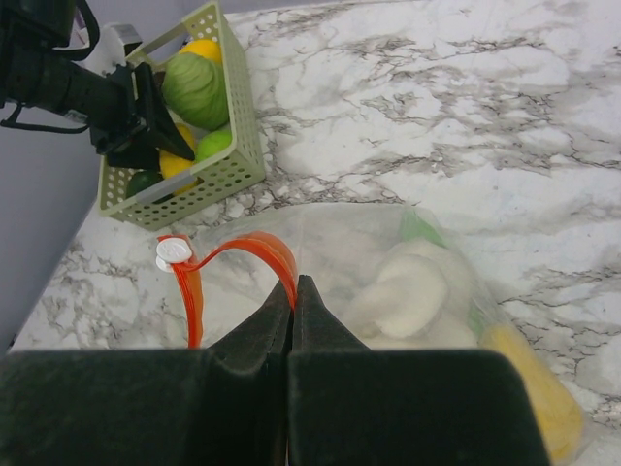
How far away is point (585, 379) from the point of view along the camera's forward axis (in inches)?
11.10

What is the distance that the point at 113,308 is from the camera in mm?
516

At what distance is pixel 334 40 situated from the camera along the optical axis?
1.759ft

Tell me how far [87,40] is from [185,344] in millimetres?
364

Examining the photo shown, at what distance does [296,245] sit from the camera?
1.418 ft

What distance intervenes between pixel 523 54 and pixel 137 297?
1.793 ft

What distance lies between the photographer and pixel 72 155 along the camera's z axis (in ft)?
2.066

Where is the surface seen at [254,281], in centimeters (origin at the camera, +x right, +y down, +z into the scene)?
(-6.7, 5.3, 43.7)

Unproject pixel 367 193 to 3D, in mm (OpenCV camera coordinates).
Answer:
(60, -45, 420)

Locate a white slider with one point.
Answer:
(172, 251)

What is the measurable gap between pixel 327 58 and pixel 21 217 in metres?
0.529

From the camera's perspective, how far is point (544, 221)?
0.334 m

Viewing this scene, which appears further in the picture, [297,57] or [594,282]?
[297,57]

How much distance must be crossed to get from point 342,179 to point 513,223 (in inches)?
7.31

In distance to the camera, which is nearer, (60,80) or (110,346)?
(60,80)

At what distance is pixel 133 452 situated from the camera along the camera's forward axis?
0.029m

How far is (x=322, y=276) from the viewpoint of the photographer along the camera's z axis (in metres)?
0.404
